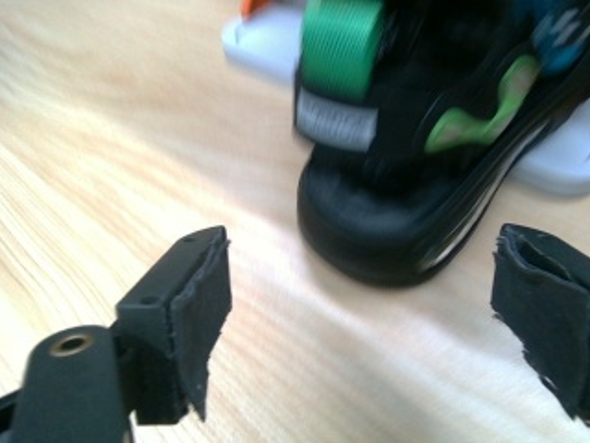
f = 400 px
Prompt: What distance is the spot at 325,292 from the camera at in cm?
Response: approximately 16.2 cm

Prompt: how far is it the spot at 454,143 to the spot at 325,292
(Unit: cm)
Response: approximately 7.6 cm

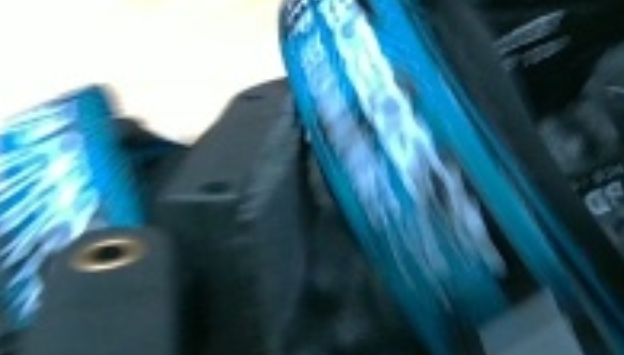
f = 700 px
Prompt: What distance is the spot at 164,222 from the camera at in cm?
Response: approximately 8.1 cm

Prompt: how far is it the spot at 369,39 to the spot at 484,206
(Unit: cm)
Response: approximately 2.8 cm

